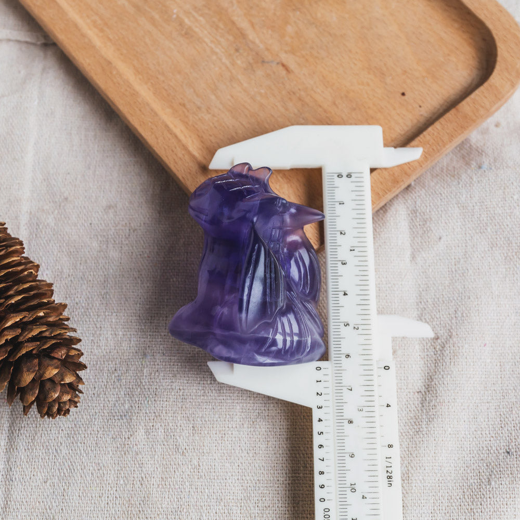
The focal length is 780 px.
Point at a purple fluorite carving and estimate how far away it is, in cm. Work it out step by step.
Position in the image: (254, 275)
Endpoints: (241, 164), (263, 365)
Apparent span = sqrt((263 - 241)^2 + (365 - 164)^2) = 202 px
Real span ≈ 6.3 cm
Distance = focal length * real span / apparent span = 780 * 6.3 / 202 = 24.3 cm
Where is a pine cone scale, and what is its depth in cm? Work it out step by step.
Position in the image: (24, 371)
Endpoints: (14, 385), (34, 355)
Apparent span = sqrt((34 - 14)^2 + (385 - 355)^2) = 36 px
Real span ≈ 1.1 cm
Distance = focal length * real span / apparent span = 780 * 1.1 / 36 = 23.8 cm
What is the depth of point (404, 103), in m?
0.280
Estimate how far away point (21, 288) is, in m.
0.239
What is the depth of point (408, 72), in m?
0.282
